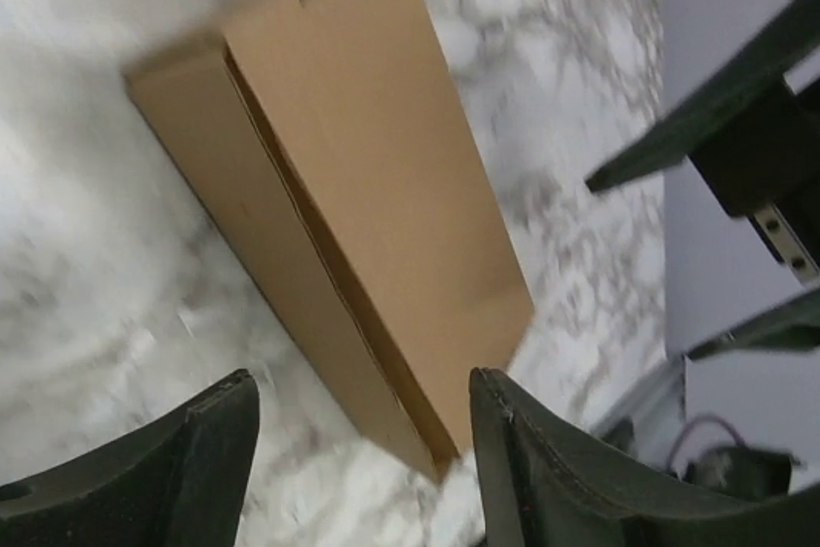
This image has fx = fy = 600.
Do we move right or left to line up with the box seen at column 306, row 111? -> left
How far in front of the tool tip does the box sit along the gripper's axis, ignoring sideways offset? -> 6.9 centimetres
